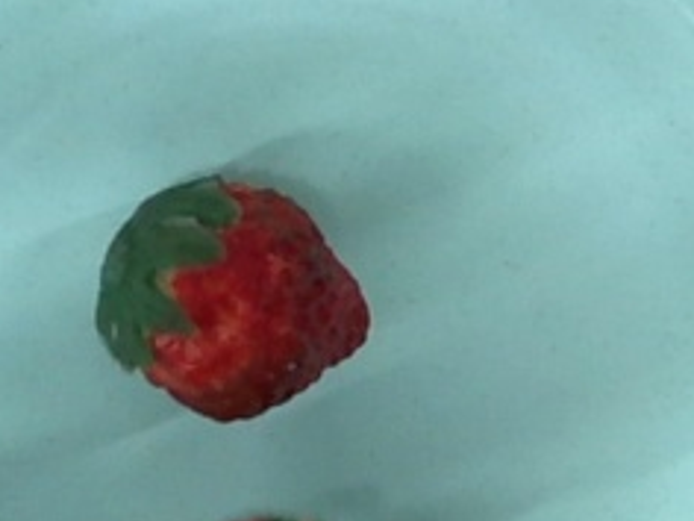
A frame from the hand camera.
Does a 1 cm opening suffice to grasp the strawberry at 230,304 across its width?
No.
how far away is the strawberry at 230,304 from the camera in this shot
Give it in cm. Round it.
14
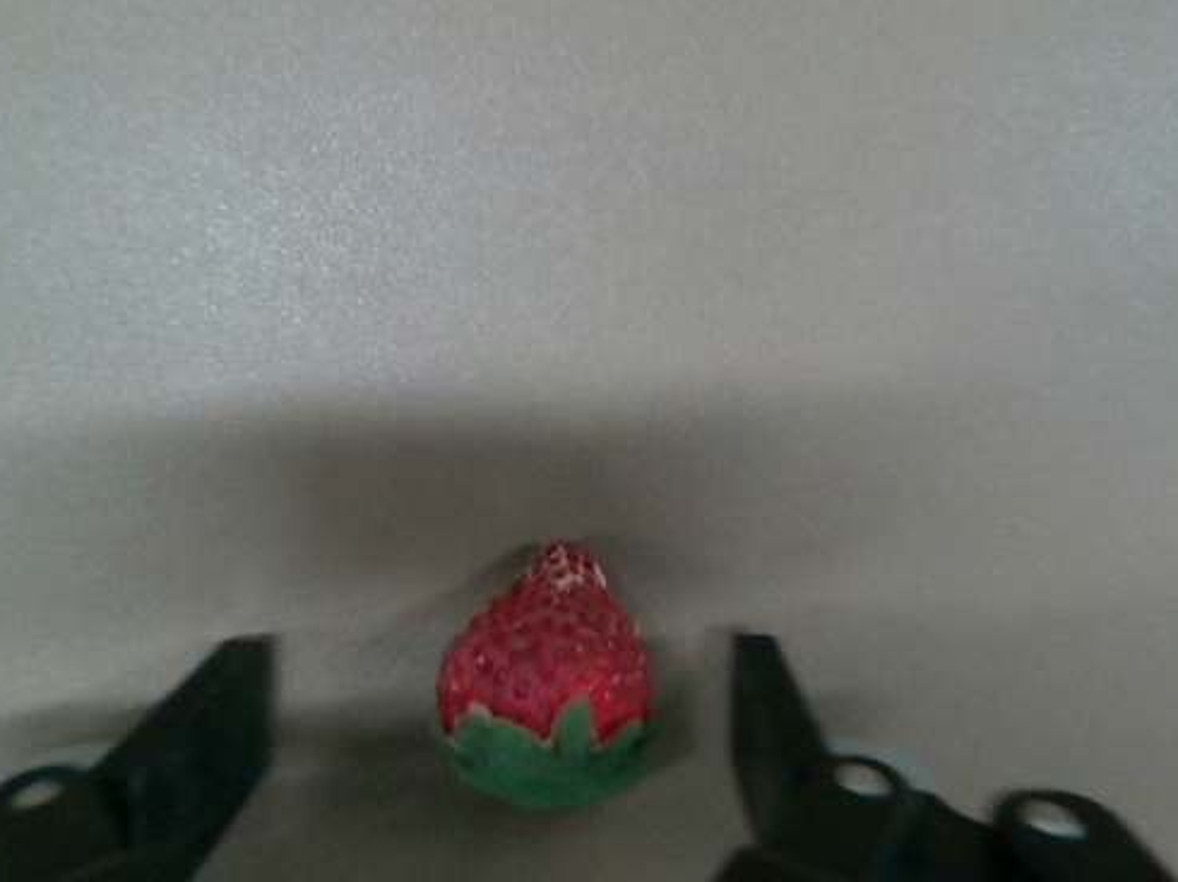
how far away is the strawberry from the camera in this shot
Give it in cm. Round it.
13
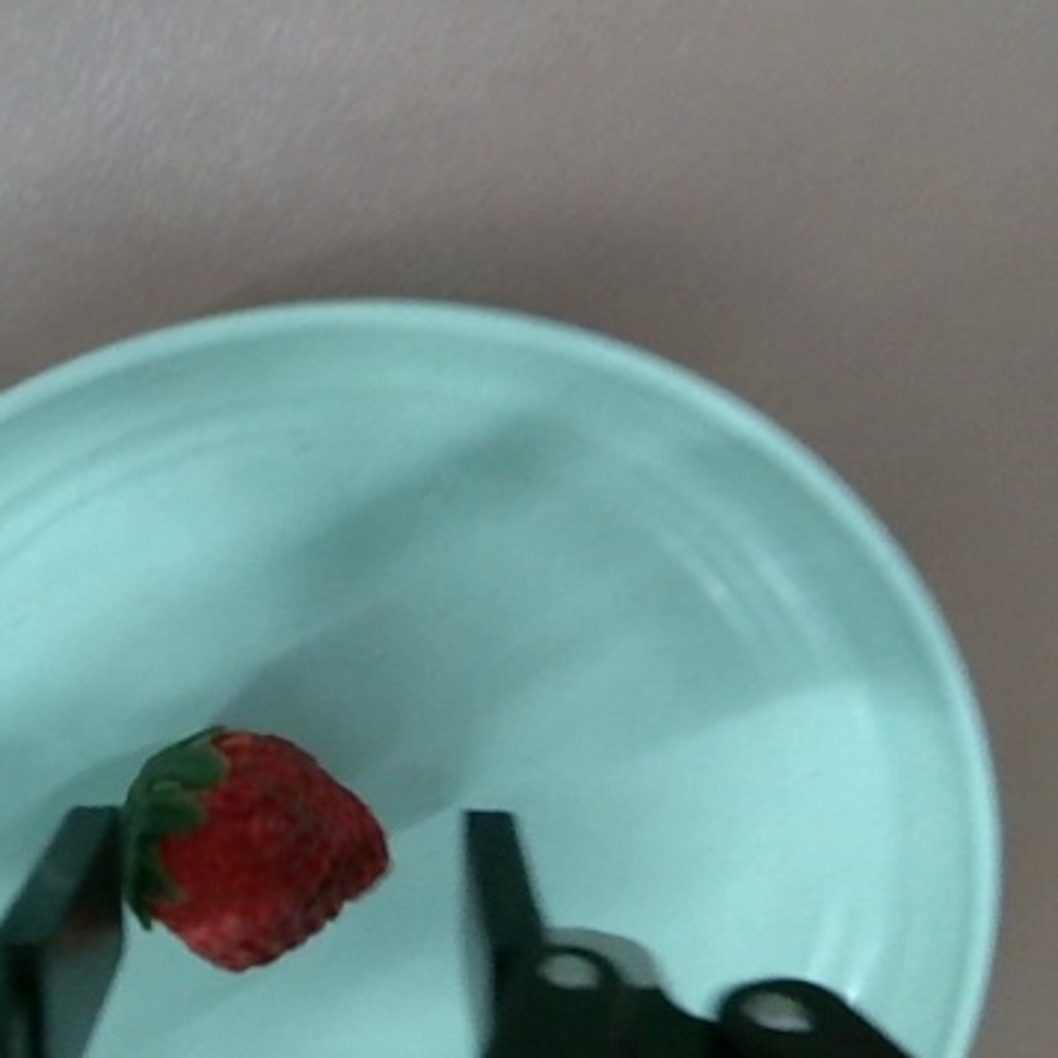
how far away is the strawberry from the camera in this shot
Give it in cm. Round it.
15
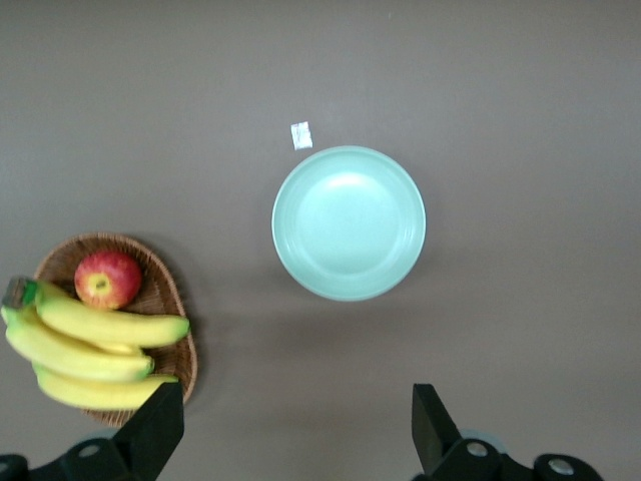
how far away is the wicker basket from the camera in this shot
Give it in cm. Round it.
53
